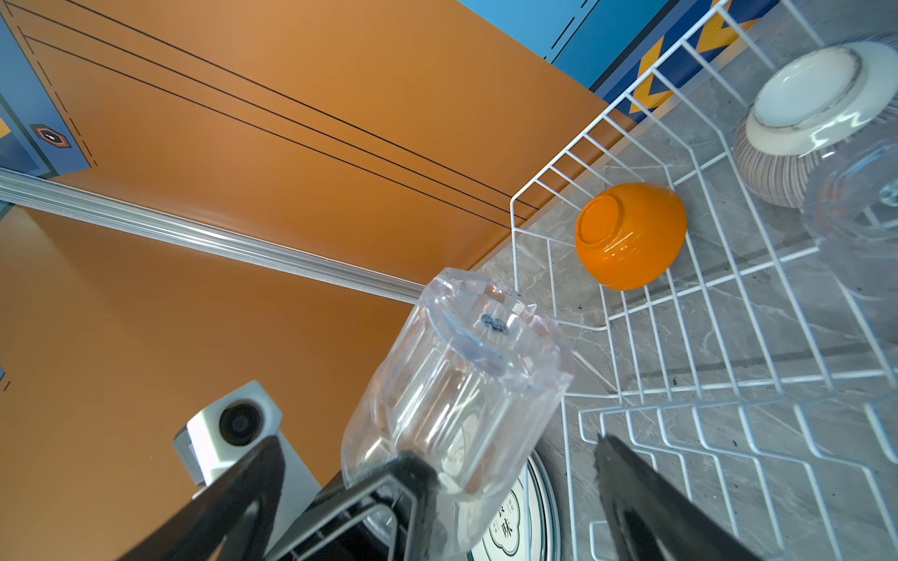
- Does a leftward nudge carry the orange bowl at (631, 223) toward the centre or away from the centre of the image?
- Toward the centre.
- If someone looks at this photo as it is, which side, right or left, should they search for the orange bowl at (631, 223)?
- Right.
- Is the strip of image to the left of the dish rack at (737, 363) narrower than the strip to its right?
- No.
